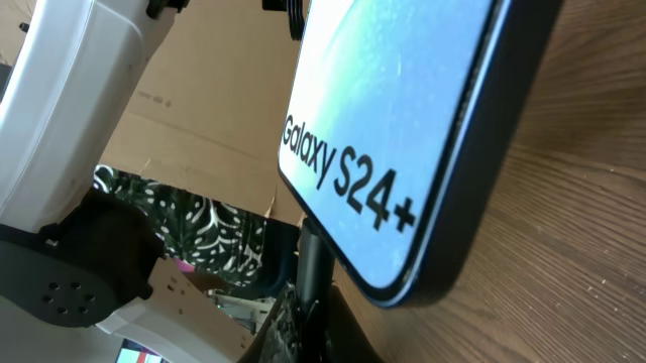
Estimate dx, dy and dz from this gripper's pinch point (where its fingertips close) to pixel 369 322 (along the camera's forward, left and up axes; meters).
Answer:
(0.408, -0.077, -0.184)

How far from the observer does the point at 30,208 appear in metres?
0.218

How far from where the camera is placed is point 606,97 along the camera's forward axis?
284 millimetres

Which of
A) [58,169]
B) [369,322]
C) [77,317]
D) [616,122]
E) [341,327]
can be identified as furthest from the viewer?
[369,322]

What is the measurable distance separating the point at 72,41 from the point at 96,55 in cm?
1.3

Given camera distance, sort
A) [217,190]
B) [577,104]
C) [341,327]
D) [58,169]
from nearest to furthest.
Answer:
1. [341,327]
2. [58,169]
3. [577,104]
4. [217,190]

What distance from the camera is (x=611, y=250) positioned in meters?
0.245

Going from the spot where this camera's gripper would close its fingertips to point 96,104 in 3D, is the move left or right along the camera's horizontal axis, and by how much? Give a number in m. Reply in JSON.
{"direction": "left", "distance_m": 0.138}

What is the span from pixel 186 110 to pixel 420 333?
2.322ft

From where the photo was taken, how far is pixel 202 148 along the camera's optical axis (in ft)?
2.765

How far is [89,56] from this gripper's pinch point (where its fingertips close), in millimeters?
195

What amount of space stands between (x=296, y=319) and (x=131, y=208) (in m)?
0.283

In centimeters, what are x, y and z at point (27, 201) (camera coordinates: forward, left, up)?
(21.6, 19.4, -1.4)

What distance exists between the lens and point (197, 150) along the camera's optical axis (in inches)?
33.14

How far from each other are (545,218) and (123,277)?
363mm

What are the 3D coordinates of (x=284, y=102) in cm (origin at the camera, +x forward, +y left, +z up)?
(84.7, 9.3, 20.1)

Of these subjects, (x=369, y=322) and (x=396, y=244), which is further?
(x=369, y=322)

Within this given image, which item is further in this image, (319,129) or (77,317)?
(77,317)

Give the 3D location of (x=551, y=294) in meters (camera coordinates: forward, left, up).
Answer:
(0.273, -0.195, -0.097)

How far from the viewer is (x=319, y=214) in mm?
67

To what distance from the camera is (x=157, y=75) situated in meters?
0.770

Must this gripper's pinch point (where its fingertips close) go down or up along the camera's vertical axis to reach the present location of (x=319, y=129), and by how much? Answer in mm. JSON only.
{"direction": "up", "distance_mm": 46}

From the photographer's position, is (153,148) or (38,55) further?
(153,148)

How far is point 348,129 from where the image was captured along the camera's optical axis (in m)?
0.061

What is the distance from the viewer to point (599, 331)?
23.6 centimetres

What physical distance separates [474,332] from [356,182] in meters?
0.347

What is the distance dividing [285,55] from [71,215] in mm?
670
